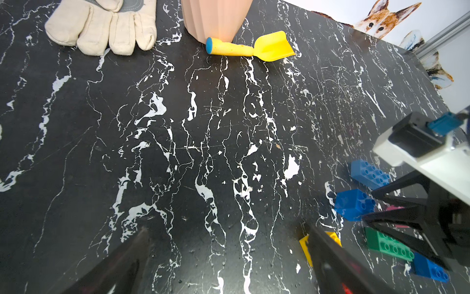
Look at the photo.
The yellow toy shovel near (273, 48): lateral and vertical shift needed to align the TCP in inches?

Approximately 4 inches right and 4 inches up.

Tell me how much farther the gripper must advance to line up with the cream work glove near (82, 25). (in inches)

9 inches in the pointing direction.

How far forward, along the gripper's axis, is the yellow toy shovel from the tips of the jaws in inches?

Roughly 14 inches ahead of the tips.

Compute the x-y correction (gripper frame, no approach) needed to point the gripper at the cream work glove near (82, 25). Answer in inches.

Shift 9 inches left and 5 inches up.

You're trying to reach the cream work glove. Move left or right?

Left, I think.

